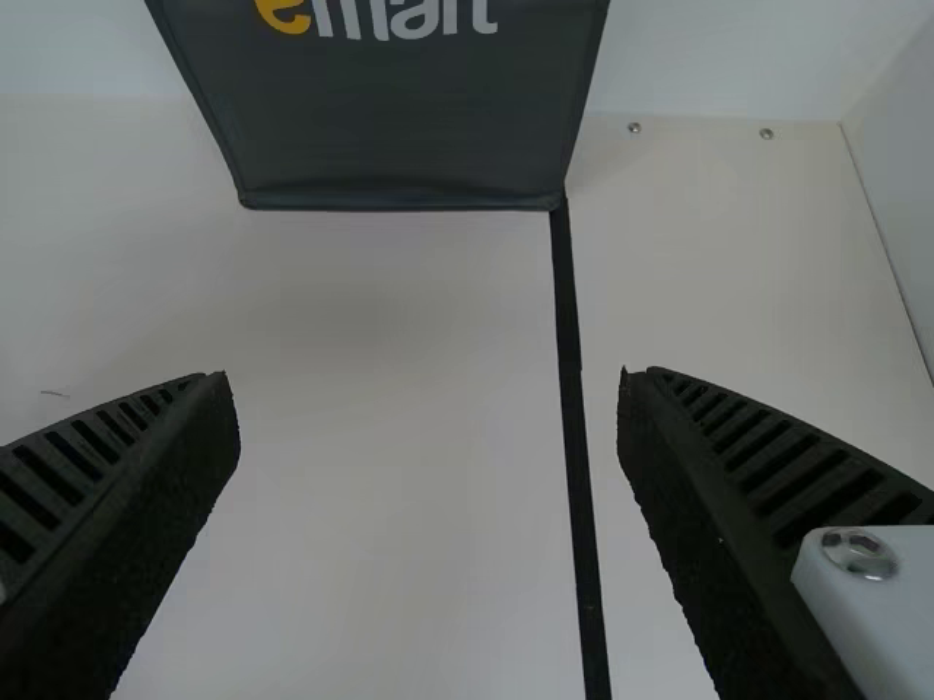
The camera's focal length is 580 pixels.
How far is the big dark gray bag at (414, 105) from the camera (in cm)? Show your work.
Real span ≈ 28.6 cm
Endpoints: (199, 105), (583, 105)
Span in the image = 583 − 199 = 384 px
Distance = focal length × real span / span in the image = 580 × 28.6 / 384 = 43.2 cm
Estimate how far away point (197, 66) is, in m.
0.386
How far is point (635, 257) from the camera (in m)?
0.523
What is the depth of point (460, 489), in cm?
42.7
